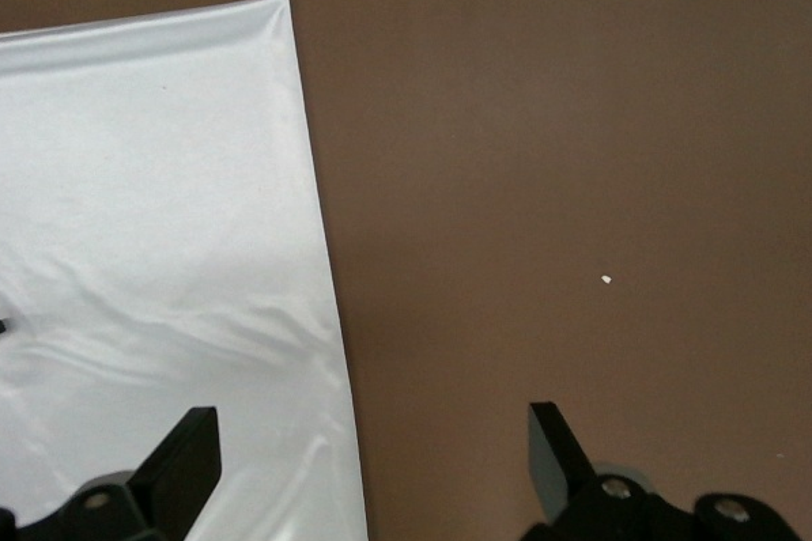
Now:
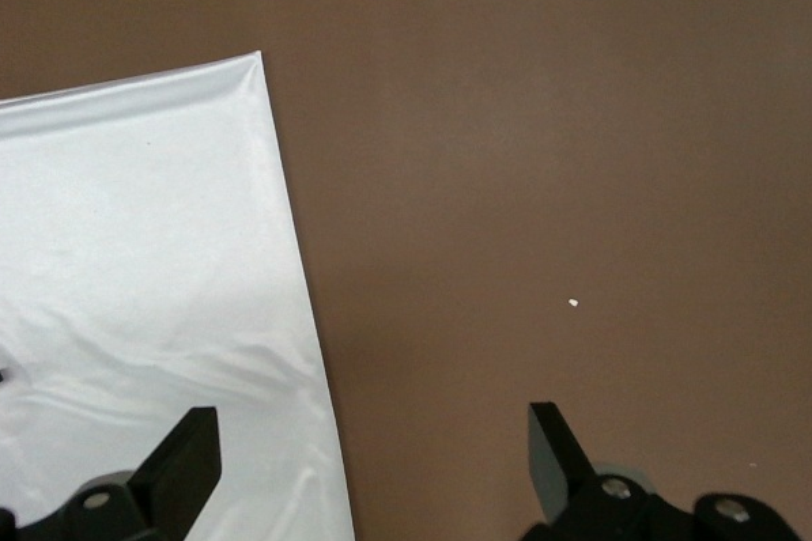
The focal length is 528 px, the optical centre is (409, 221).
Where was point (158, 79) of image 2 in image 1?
[177, 18]
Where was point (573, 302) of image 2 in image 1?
[606, 279]
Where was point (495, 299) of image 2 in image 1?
[525, 272]
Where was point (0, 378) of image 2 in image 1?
[3, 328]
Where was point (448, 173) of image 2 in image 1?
[482, 135]
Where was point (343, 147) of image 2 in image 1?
[372, 102]
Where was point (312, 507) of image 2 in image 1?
[322, 476]
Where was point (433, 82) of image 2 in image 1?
[472, 36]
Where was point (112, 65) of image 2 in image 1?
[127, 1]
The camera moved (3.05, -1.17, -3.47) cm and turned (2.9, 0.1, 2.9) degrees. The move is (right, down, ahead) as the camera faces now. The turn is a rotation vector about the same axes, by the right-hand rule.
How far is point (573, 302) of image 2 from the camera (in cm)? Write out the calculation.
Same point in image 1: (606, 279)
Lens distortion: small
With the camera's turn undone = (606, 279) rotated by (-2.9, -0.1, -2.9) degrees = (610, 296)
Disparity in x = 610 - 573 = 37 px
Pixels from centre = 610 - 409 = 201 px
Depth = (focal length × move right - pixels from centre × move ahead) / disparity = (528 × 3.05 - 201 × (-3.47)) / 37 = (1610.4 - (-697.47)) / 37 = 2307.87 / 37 = 62.4 cm
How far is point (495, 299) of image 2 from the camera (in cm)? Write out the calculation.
Same point in image 1: (525, 272)
Lens distortion: small
With the camera's turn undone = (525, 272) rotated by (-2.9, -0.1, -2.9) degrees = (528, 293)
Disparity in x = 528 - 495 = 33 px
Pixels from centre = 528 - 409 = 119 px
Depth = (focal length × move right - pixels from centre × move ahead) / disparity = (528 × 3.05 - 119 × (-3.47)) / 33 = (1610.4 - (-412.93)) / 33 = 2023.33 / 33 = 61.3 cm
